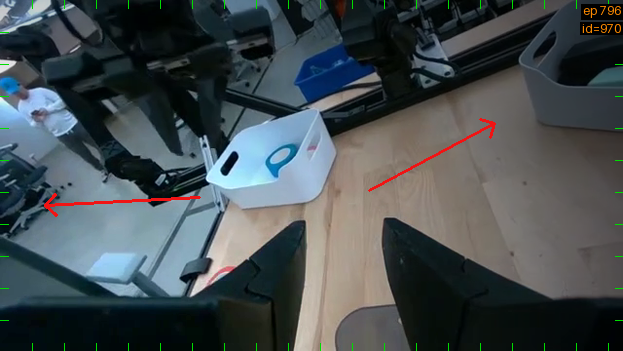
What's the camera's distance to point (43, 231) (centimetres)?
419.2
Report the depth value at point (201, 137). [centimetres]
61.5
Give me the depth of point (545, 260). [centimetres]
26.1
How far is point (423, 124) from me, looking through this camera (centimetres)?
47.4
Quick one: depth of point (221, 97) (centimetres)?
27.8
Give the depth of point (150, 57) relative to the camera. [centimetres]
25.7
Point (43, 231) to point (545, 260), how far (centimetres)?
550.9
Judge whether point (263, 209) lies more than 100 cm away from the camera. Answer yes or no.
no
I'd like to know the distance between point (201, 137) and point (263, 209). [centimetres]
20.4
